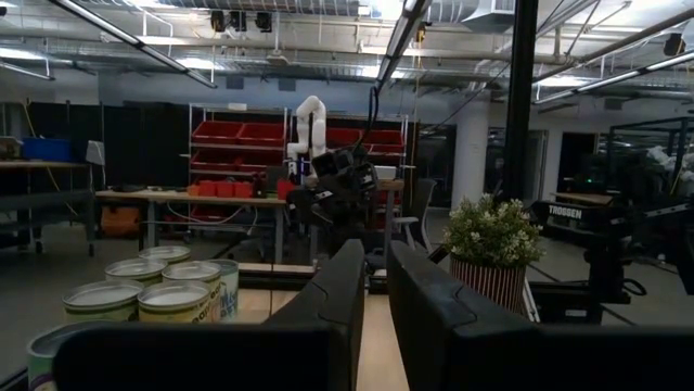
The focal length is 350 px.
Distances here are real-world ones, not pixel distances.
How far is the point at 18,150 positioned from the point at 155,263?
12.001 feet

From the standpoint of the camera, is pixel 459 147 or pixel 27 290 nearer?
pixel 27 290

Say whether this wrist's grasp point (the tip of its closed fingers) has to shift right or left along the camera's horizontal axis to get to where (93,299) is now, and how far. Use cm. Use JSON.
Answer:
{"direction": "left", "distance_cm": 25.5}

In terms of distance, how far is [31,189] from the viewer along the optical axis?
3.02 metres

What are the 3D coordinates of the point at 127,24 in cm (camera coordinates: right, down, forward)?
(-230.6, -181.0, 360.5)

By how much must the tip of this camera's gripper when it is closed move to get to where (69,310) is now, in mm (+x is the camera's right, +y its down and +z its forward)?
(-270, 84, 213)

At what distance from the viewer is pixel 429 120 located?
460.3cm

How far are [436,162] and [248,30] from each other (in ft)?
8.92

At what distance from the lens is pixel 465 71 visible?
432.7cm

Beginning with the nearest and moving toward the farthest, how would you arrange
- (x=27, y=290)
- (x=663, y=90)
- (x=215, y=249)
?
(x=27, y=290), (x=215, y=249), (x=663, y=90)

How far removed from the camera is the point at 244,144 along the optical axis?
3.37 m

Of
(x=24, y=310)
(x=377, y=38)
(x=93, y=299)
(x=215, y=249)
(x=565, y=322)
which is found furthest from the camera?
(x=377, y=38)

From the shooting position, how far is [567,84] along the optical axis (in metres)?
4.33

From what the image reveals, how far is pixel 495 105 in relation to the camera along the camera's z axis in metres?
4.55

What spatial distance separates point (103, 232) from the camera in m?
3.78

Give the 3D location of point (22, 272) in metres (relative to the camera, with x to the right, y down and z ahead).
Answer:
(-2.676, 0.598, 2.841)

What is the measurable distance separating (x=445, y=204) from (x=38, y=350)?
455.6 cm

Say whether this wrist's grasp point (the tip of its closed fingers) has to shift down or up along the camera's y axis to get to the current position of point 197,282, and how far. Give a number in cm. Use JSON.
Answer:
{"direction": "down", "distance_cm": 7.6}

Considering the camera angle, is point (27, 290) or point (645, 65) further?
point (645, 65)

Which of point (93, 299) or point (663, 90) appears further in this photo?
point (663, 90)

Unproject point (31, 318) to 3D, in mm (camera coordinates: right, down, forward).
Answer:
(-1929, 727, 2111)

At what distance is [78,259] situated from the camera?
10.538 ft

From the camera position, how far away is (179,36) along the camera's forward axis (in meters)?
3.77

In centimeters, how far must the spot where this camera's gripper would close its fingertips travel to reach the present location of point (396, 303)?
1.9

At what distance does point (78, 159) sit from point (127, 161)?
0.41 m

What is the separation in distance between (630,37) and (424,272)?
4.64 meters

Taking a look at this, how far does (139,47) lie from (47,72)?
5.097 ft
